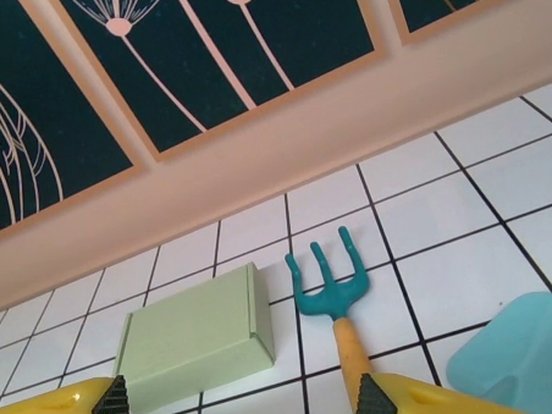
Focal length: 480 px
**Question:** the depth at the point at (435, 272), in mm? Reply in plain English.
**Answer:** Along the camera's viewing axis, the point at (435, 272) is 430 millimeters out.

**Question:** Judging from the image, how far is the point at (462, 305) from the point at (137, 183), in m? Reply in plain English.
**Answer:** Straight-line distance, the point at (462, 305) to the point at (137, 183): 0.464 meters.

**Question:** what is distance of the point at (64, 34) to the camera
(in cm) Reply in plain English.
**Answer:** The point at (64, 34) appears at a camera distance of 57.1 centimeters.

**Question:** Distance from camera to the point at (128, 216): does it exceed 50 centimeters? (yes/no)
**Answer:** yes

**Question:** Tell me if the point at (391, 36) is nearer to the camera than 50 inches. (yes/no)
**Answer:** yes

